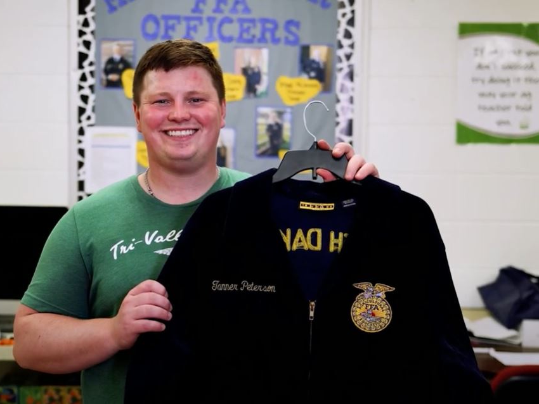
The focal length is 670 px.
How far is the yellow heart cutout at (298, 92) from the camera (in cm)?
285.0
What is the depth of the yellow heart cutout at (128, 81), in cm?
284.0
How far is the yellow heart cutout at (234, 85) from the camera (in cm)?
284.6
